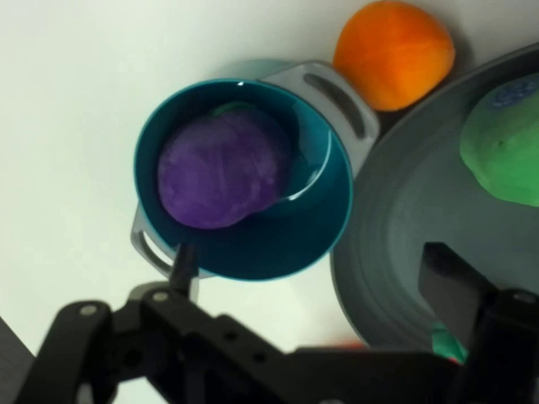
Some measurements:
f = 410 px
grip width for the toy ... 8 cm.
viewer distance to the pot ... 25 cm.
estimated depth of the toy ... 22 cm.
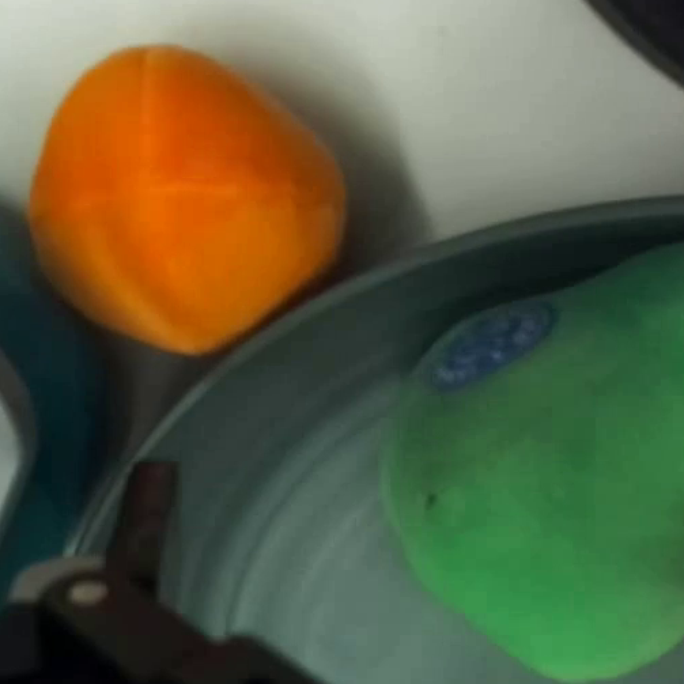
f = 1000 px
grip width for the orange plush located at column 178, row 199 ... 5 cm.
viewer distance to the orange plush located at column 178, row 199 ... 16 cm.
estimated depth of the green pear plush located at column 601, row 445 ... 15 cm.
